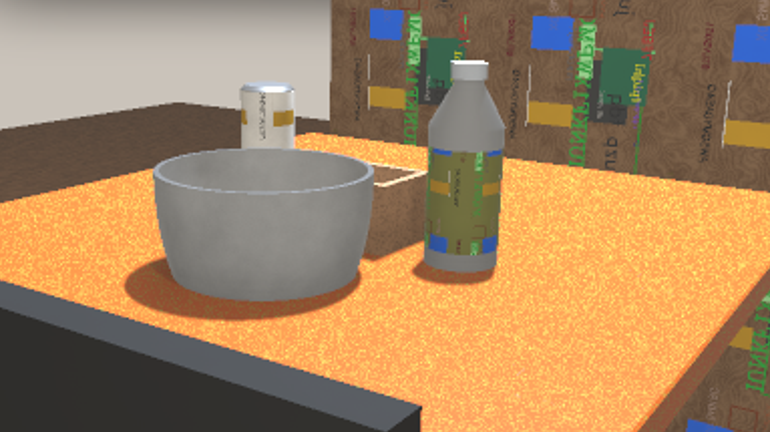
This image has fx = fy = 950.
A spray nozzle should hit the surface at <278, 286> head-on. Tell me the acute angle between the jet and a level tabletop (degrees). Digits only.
15

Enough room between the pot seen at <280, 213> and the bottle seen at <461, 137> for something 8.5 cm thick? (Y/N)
N

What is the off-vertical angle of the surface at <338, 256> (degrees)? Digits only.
11

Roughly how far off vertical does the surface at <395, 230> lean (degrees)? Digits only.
0

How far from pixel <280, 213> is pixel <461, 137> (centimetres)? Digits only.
17.3

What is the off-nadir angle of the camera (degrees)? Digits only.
75

